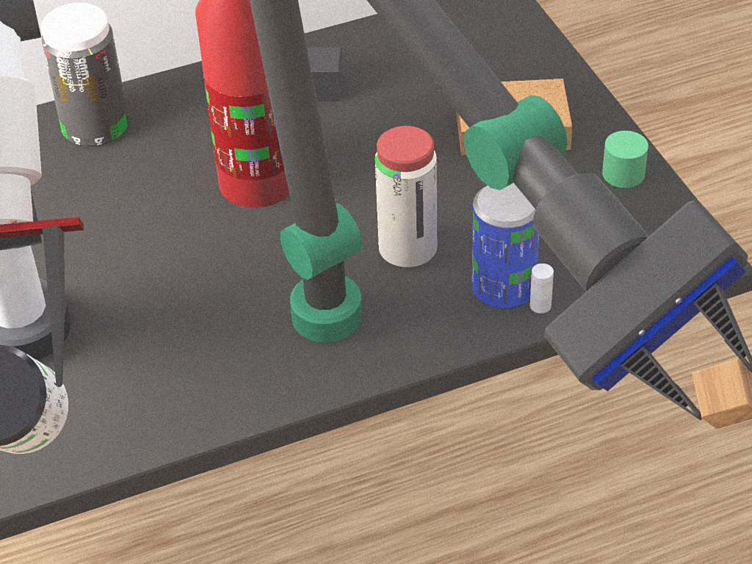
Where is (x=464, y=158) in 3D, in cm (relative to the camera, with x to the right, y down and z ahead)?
(9.9, -13.8, 181.1)

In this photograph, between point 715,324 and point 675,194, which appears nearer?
point 715,324

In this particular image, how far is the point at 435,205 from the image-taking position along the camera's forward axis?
5.416 feet

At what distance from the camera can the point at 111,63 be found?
5.850ft

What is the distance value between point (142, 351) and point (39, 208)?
0.254 meters

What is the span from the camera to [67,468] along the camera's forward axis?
1.522 metres

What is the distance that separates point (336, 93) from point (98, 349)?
0.448m

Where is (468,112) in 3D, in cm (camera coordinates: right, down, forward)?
(7.2, -13.0, 124.7)

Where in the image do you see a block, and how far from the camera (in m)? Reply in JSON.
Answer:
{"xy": [724, 393], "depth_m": 1.093}

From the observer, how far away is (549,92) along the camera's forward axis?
183.1 cm

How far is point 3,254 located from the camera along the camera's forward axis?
1.532m

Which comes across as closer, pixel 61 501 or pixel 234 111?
pixel 61 501

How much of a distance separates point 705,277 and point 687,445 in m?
1.328

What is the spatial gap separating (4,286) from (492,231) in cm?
47.4

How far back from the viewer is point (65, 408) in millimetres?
1261

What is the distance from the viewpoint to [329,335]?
1.612m

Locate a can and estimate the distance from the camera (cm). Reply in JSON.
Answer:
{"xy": [503, 247], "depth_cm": 158.0}

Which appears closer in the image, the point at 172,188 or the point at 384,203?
the point at 384,203

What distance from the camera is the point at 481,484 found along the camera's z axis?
93.52 inches
